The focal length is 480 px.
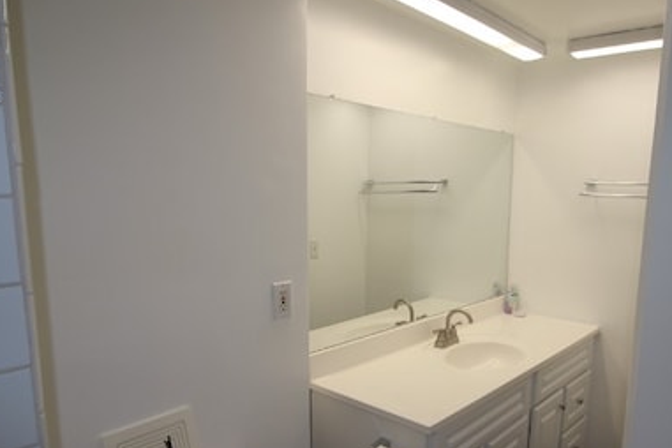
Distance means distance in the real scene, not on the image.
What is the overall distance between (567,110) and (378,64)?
120 centimetres

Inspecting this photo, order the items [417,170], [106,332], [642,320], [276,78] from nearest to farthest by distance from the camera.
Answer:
[642,320] → [106,332] → [276,78] → [417,170]

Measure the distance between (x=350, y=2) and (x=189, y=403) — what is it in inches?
61.6

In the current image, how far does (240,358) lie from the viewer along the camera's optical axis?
1.52m

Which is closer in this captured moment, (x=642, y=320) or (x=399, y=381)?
(x=642, y=320)

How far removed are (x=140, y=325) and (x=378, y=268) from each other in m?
1.23

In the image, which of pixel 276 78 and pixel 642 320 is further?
pixel 276 78

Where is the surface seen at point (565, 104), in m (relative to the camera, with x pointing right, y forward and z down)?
(1.28, 2.58, -0.65)

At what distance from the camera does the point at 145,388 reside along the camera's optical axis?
132 cm

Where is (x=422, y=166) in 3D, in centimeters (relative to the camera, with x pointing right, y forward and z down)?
(46, 246, -28)

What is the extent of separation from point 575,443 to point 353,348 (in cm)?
148

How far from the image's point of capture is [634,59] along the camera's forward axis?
233cm

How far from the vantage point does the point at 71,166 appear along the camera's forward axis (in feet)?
4.01

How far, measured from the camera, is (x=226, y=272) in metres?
1.49

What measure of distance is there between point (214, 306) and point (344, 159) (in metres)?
0.94

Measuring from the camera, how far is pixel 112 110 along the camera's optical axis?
1279 millimetres

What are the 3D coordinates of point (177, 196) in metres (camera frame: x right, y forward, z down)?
(-0.42, 1.39, -0.06)

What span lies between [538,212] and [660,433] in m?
2.12

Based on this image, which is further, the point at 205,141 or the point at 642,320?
the point at 205,141

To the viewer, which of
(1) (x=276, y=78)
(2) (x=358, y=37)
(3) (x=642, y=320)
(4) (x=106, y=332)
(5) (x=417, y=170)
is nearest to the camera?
(3) (x=642, y=320)

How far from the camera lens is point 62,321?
47.4 inches

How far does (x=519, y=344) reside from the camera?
2197 millimetres

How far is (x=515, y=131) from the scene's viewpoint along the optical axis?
2.79 meters
